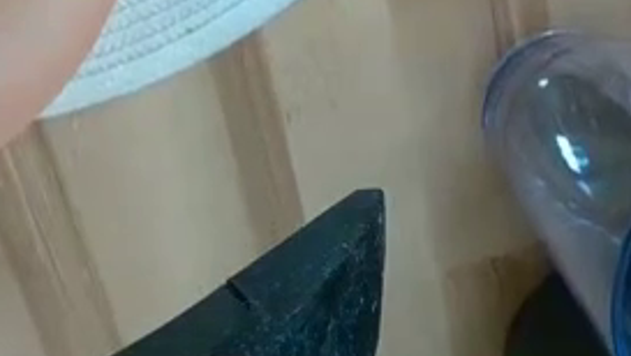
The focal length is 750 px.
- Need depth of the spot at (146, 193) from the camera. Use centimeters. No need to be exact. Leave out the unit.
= 28
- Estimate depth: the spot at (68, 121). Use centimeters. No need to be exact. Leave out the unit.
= 27
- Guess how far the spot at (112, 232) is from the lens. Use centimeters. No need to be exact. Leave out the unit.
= 28
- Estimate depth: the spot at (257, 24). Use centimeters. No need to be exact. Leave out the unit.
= 26
